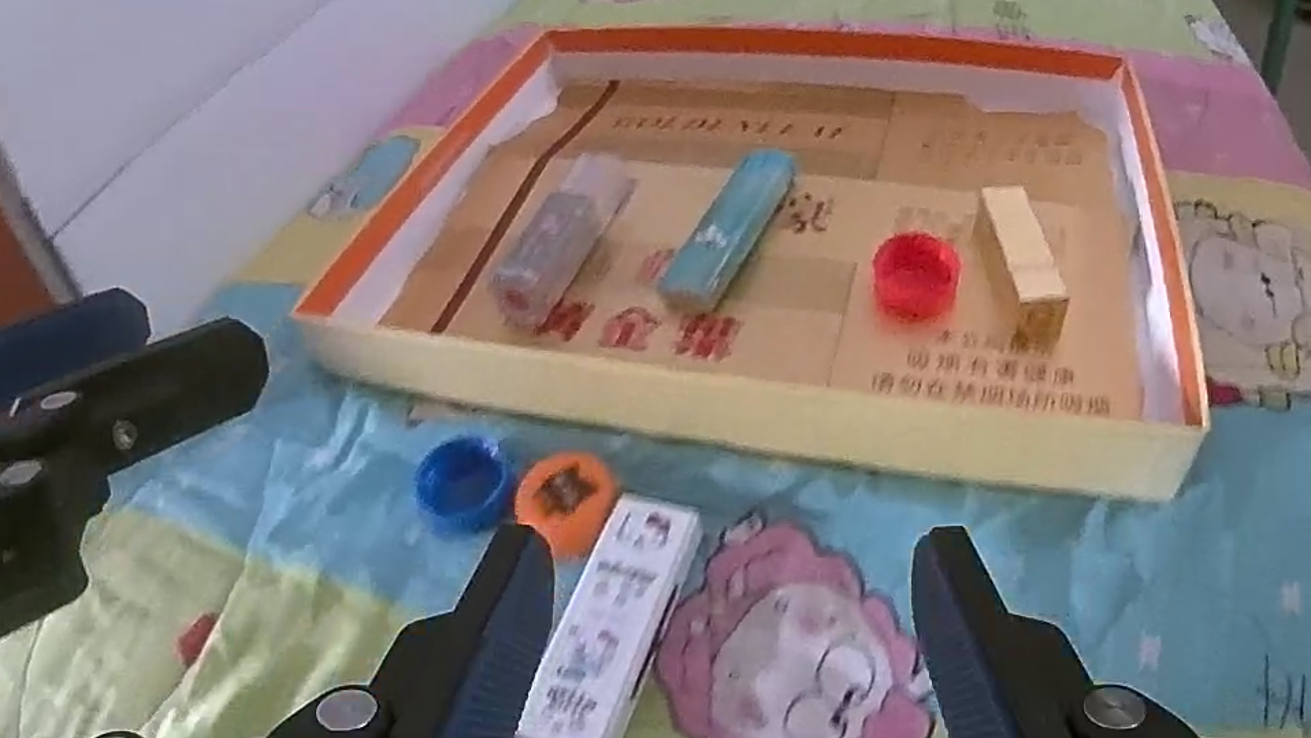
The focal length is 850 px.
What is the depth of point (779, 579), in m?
0.220
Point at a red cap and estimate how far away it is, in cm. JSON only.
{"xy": [914, 274], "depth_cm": 29.5}
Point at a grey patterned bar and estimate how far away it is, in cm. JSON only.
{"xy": [554, 244], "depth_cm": 30.2}
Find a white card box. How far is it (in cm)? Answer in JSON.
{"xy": [613, 634], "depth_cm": 20.2}
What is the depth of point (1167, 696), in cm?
18.1
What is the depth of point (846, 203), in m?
0.328
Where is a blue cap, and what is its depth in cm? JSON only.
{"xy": [463, 484], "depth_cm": 25.2}
